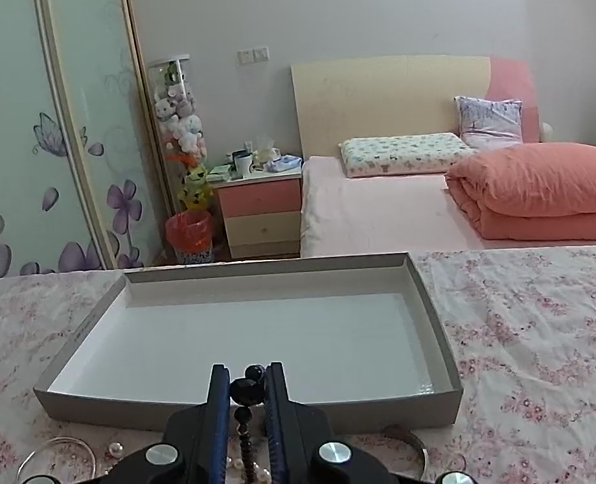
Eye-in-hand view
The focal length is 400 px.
Does the gap between the lens and point (x=122, y=52) exceed 450 cm? True or false?
False.

When you look at this picture and think about how far things are from the camera, which would you say is nearer, point (x=97, y=45) or point (x=273, y=63)?
Point (x=97, y=45).

Say which is nearer to the lens: point (x=556, y=434) or point (x=133, y=151).
Point (x=556, y=434).

Tell me the distance between the camera and point (x=48, y=116). In cm, please.
Approx. 134 cm.

